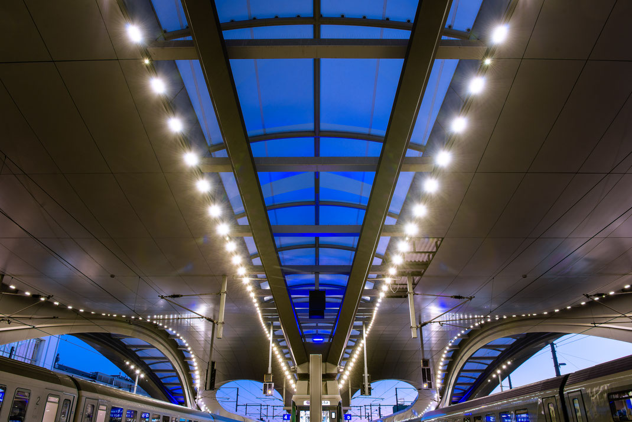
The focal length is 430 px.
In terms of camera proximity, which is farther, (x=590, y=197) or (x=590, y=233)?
(x=590, y=233)

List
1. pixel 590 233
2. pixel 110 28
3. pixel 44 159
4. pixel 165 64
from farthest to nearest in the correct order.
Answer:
pixel 590 233 → pixel 44 159 → pixel 165 64 → pixel 110 28

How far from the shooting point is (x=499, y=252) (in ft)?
62.6

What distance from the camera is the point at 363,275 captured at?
20734 mm

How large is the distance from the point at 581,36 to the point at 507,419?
468 inches

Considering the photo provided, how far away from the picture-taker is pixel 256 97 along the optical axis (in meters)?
12.1

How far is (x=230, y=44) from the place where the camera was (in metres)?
9.50

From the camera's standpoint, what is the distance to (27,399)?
1018 cm

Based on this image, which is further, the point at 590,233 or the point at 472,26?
the point at 590,233

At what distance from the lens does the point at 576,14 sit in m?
8.17

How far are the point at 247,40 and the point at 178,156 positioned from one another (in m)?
4.35

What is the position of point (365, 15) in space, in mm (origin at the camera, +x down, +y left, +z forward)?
(-4457, -1139, 9836)

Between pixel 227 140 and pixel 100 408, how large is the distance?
30.8 feet

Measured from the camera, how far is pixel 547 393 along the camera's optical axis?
1227 cm

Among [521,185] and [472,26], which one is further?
[521,185]

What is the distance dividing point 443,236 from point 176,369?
36.5m

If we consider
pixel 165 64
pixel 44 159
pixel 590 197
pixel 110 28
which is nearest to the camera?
pixel 110 28

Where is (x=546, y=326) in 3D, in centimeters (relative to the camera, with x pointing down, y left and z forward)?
(862, -1717, 3216)

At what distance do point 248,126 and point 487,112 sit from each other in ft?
22.2

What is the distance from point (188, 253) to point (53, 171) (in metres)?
7.64

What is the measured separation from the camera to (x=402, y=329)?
3544cm

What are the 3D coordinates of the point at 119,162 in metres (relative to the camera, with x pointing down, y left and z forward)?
(-1.40, 5.67, 12.41)

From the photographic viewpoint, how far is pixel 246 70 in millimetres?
11148
